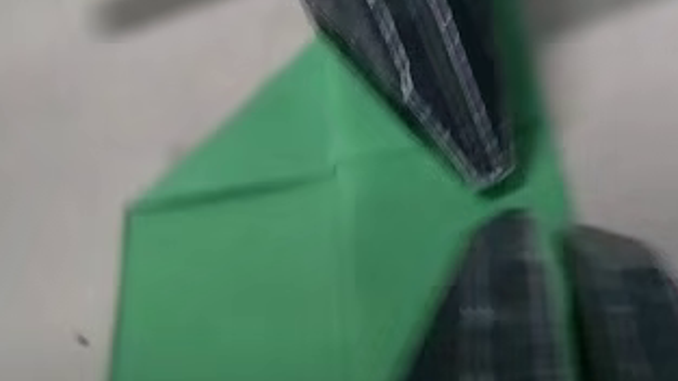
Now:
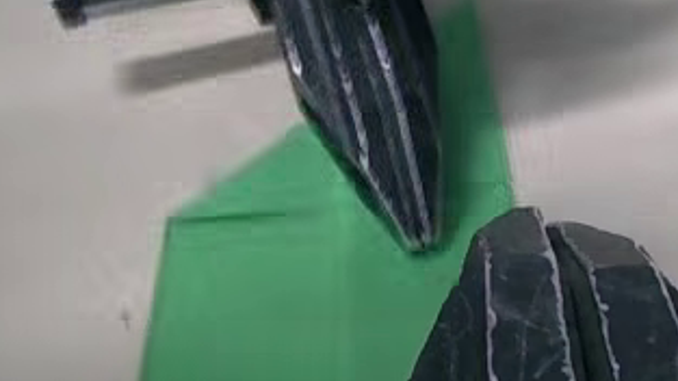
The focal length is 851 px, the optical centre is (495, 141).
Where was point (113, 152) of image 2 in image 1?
[81, 118]
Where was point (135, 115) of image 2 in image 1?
[103, 69]
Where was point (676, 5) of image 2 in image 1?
out of view
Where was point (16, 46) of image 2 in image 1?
out of view
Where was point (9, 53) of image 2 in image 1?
out of view
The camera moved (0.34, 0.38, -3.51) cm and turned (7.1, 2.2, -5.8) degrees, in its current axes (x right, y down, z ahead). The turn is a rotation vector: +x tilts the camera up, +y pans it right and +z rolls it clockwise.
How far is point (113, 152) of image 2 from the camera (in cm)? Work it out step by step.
Same point in image 1: (81, 118)
Lens distortion: small
Corrected for the turn = (81, 118) rotated by (-7.1, -2.2, 5.8) degrees = (38, 180)
Parallax in x = 38 - 113 = -75 px
Pixels from centre = 38 - 495 = -457 px
Depth = (focal length * move right - pixels from centre * move ahead) / parallax = (851 * 0.34 - (-457) * (-3.51)) / (-75) = (289.34 - 1604.07) / (-75) = -1314.73 / (-75) = 17.5 cm
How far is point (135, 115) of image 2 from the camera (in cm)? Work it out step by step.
Same point in image 1: (103, 69)
Lens distortion: small
Corrected for the turn = (103, 69) rotated by (-7.1, -2.2, 5.8) degrees = (69, 133)
Parallax in x = 69 - 135 = -66 px
Pixels from centre = 69 - 495 = -426 px
Depth = (focal length * move right - pixels from centre * move ahead) / parallax = (851 * 0.34 - (-426) * (-3.51)) / (-66) = (289.34 - 1495.26) / (-66) = -1205.92 / (-66) = 18.3 cm
